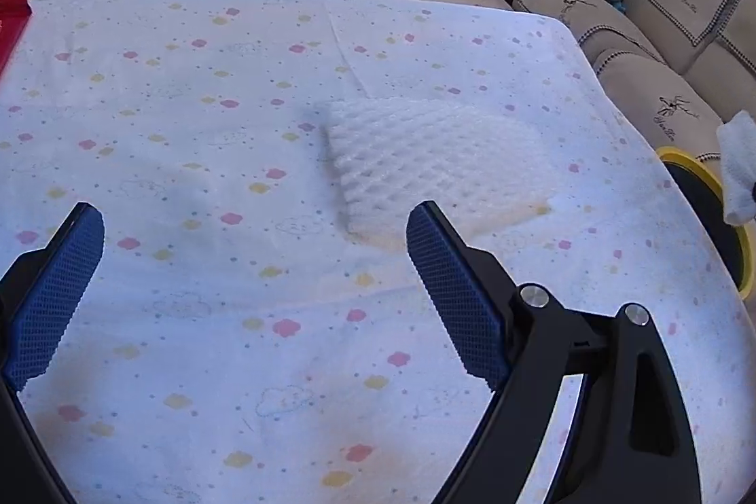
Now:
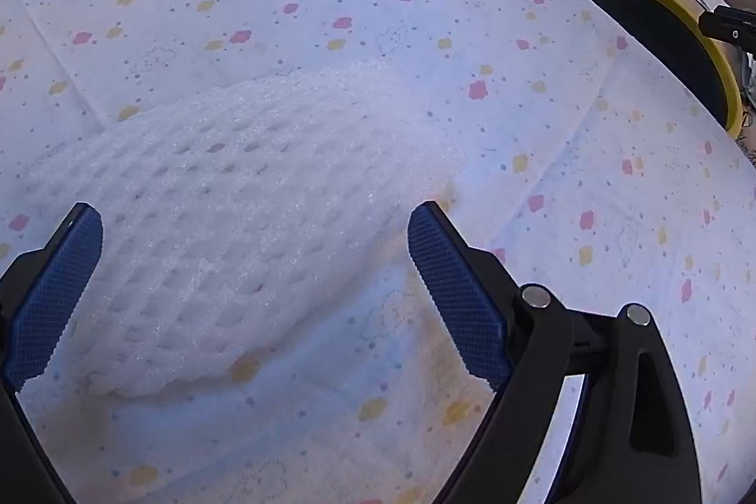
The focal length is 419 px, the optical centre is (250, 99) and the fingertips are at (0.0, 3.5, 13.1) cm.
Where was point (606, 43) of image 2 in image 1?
[658, 180]
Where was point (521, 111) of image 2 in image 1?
[594, 187]
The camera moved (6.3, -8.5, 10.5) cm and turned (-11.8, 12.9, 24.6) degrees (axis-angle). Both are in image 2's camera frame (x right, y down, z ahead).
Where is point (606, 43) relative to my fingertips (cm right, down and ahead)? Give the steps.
In image 1: (658, 180)
Lens distortion: too large to triangulate
Estimated depth ≈ 17.2 cm
Right of the camera ≈ 20.3 cm
Down from the camera ≈ -3.2 cm
Offset = (right, down, depth) − fingertips = (20.3, -3.2, 17.2) − (0.0, 3.5, 13.1) = (20.3, -6.7, 4.1) cm
Would closing now pinch that exact spot? no
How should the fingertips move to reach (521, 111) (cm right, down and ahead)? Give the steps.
In image 1: (594, 187)
Lens distortion: too large to triangulate
Estimated depth ≈ 15.1 cm
Right of the camera ≈ 11.5 cm
Down from the camera ≈ 0.5 cm
Offset = (right, down, depth) − fingertips = (11.5, 0.5, 15.1) − (0.0, 3.5, 13.1) = (11.5, -3.0, 2.0) cm
Would closing now pinch that exact spot? no
